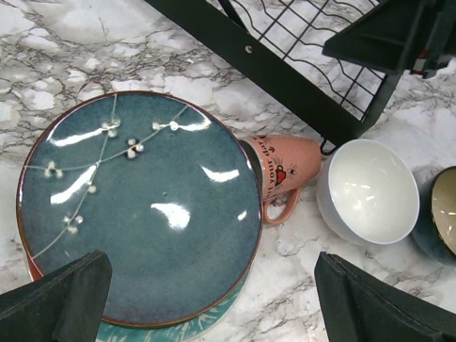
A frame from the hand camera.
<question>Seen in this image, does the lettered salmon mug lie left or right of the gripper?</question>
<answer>right</answer>
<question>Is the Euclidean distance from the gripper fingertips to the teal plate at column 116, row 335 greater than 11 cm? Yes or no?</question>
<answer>yes</answer>
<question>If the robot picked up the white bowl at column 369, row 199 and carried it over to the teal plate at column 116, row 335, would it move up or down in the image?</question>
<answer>down</answer>
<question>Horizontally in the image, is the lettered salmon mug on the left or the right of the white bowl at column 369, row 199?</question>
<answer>left</answer>
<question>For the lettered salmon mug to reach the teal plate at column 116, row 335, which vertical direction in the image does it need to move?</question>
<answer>down</answer>
